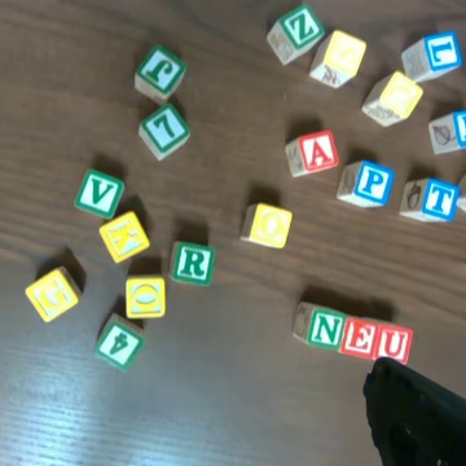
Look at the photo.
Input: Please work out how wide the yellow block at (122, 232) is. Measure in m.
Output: My estimate is 0.031m.
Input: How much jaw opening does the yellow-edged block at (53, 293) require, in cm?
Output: Probably around 3.3cm.
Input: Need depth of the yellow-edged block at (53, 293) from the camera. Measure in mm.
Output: 318mm or so.
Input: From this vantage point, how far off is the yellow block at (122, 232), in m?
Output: About 0.323m from the camera.
